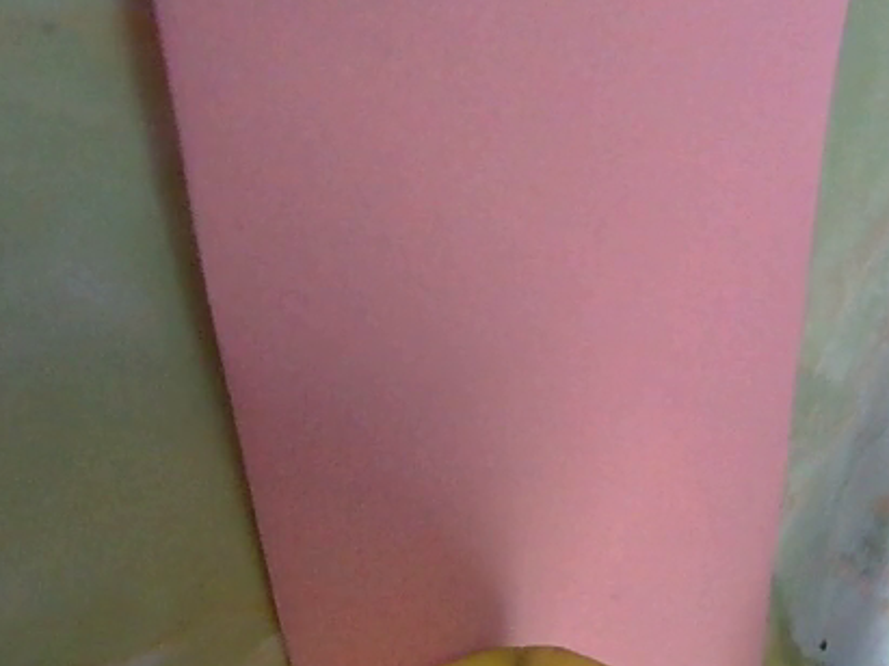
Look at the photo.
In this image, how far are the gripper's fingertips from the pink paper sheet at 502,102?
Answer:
5.8 cm from the fingertips.
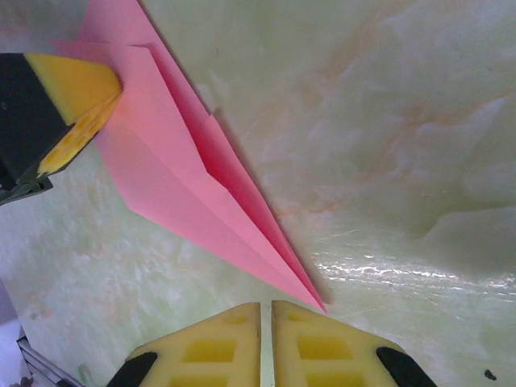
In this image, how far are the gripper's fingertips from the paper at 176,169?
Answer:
9.6 cm from the fingertips.
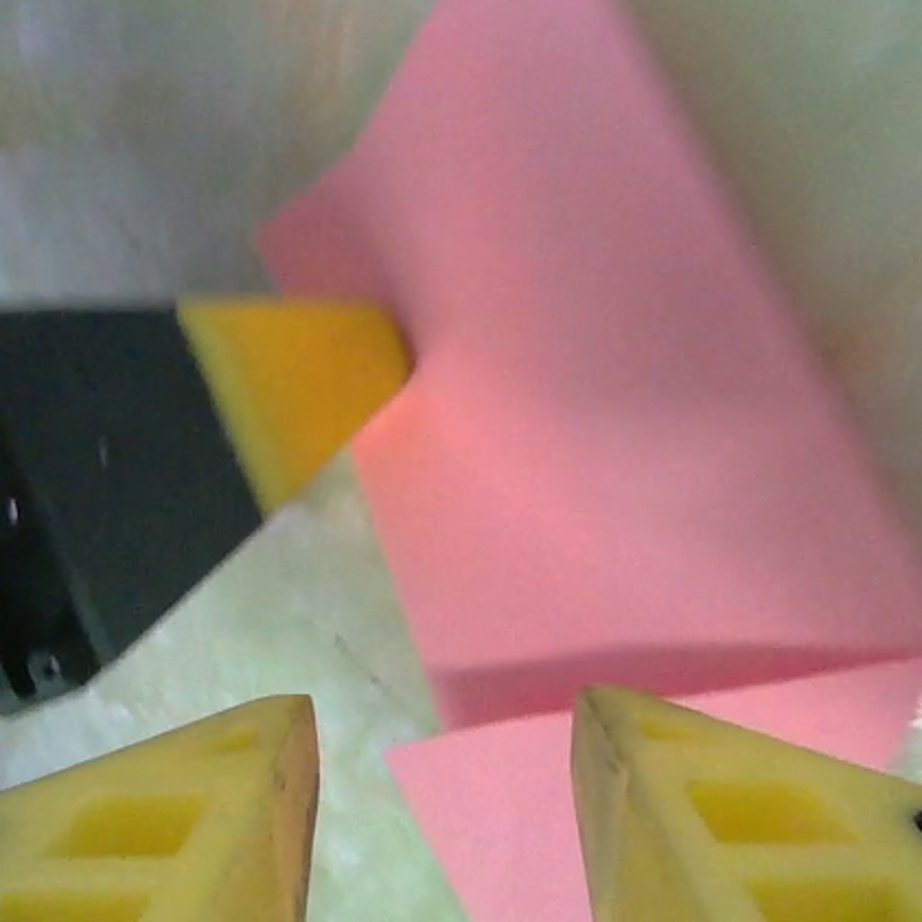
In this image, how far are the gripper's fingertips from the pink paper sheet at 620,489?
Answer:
5.1 cm from the fingertips.
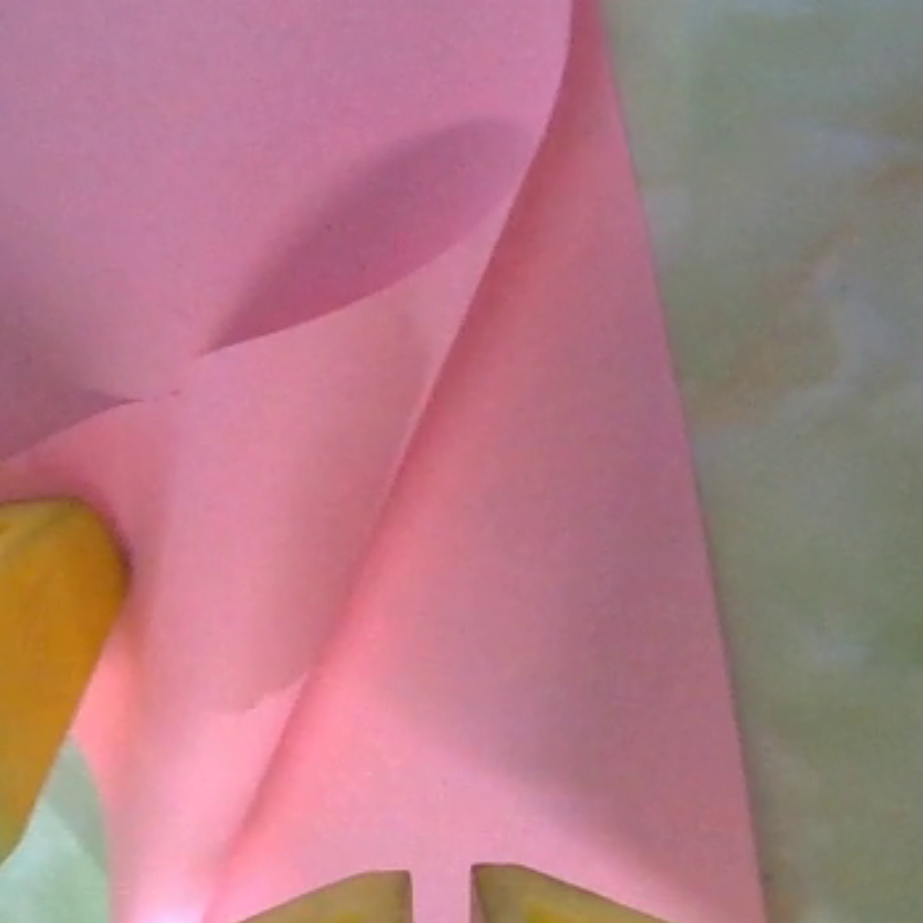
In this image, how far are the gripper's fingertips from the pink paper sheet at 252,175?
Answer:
7.2 cm from the fingertips.
